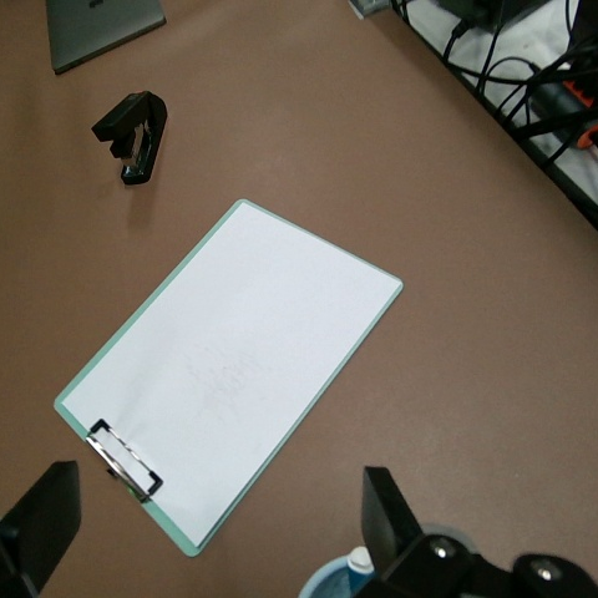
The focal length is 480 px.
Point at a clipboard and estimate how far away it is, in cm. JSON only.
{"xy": [188, 401], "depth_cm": 45.9}
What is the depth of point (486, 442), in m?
0.376
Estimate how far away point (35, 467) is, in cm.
47.0
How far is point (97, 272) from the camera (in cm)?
57.6
